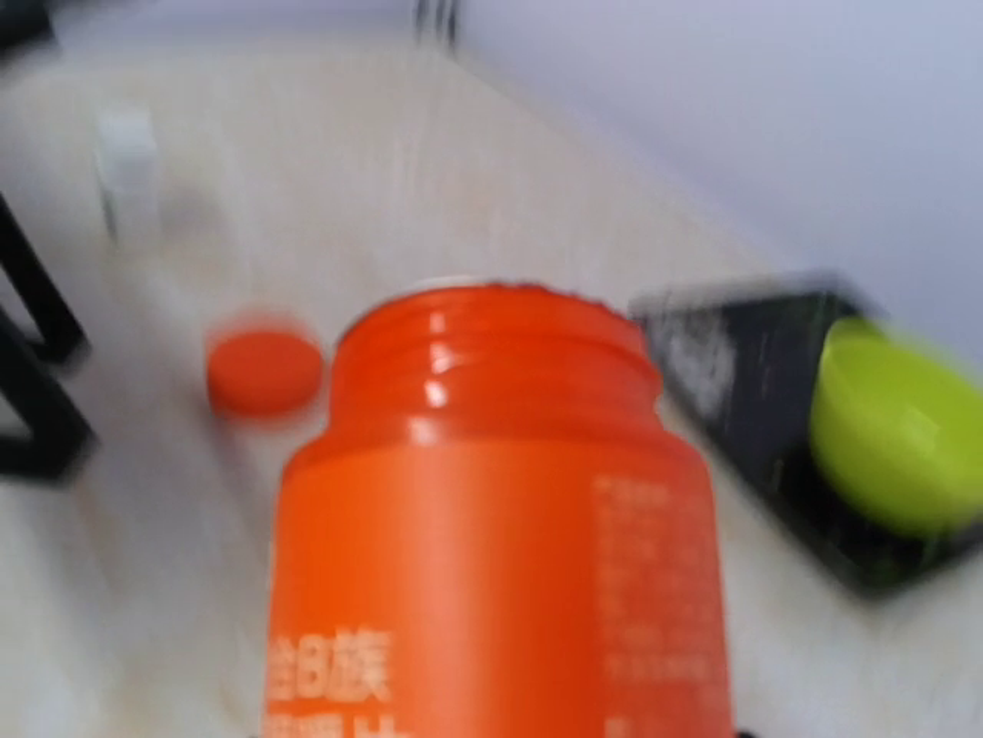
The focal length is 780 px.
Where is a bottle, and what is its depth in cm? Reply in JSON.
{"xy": [496, 568], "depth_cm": 6.4}
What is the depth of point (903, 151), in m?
0.480
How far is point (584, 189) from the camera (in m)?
0.585
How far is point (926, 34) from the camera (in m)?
0.445
